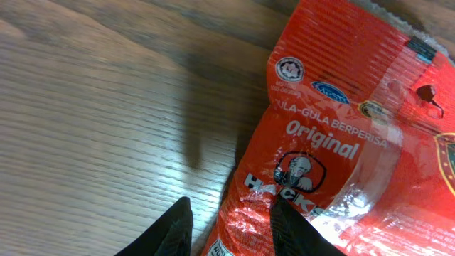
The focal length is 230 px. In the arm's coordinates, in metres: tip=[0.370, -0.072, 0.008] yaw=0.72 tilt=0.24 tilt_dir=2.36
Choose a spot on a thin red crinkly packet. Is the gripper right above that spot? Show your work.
Thin red crinkly packet: at (350, 153)
Where the gripper would land: (227, 204)
Error right in the image ≈ 0.047 m
Error up in the image ≈ 0.025 m
Image right, in the arm's axes = (cos(yaw), sin(yaw)) = (cos(0.72), sin(0.72)) = (0.752, 0.659)
Image up, in the arm's axes = (-sin(yaw), cos(yaw)) = (-0.659, 0.752)
Move = error right × image right + error up × image up = 0.047 × (0.752, 0.659) + 0.025 × (-0.659, 0.752) = (0.019, 0.050) m
Goal = tip + move = (0.370, -0.072) + (0.019, 0.050) = (0.389, -0.022) m
Length of the move = √(0.019² + 0.050²) = 0.053 m
Lined up (within 0.02 m)? 0.053 ≥ 0.02, so no
